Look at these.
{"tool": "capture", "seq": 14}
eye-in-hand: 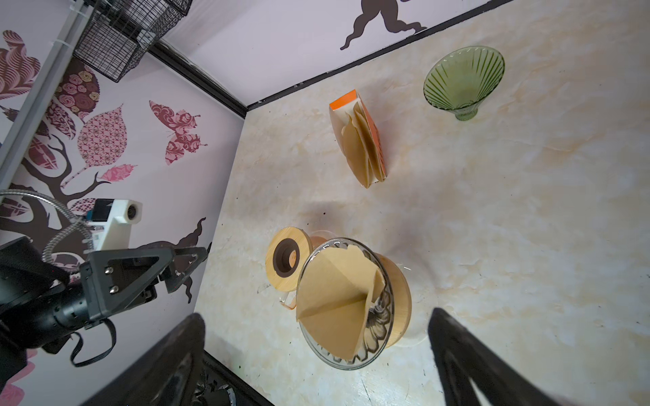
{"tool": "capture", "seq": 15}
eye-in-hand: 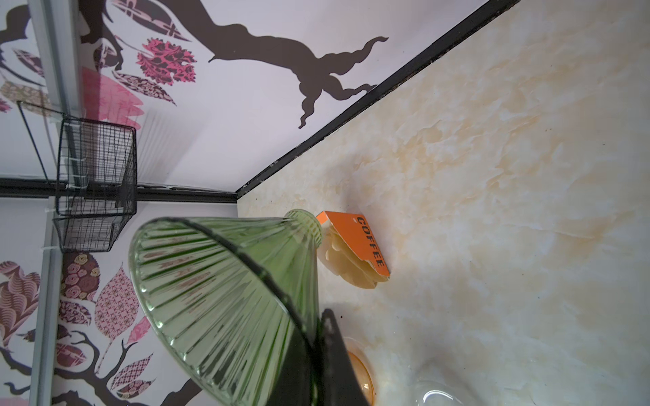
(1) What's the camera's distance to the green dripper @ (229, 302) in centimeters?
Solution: 12.4 centimetres
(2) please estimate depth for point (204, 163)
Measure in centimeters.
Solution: 64.2 centimetres
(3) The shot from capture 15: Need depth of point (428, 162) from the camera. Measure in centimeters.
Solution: 35.0 centimetres
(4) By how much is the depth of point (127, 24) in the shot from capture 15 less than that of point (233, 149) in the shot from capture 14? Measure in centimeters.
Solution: 57.7 centimetres
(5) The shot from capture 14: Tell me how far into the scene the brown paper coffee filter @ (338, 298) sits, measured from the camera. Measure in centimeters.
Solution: 26.6 centimetres
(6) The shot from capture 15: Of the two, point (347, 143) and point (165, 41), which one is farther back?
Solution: point (347, 143)
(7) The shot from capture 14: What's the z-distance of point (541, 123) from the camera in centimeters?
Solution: 31.2 centimetres
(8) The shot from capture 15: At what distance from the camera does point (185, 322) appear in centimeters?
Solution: 11.7 centimetres
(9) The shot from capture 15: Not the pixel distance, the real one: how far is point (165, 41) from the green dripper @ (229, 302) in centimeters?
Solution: 35.8 centimetres
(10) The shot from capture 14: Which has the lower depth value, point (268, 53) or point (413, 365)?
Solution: point (413, 365)
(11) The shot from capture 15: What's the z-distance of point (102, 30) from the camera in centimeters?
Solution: 28.7 centimetres
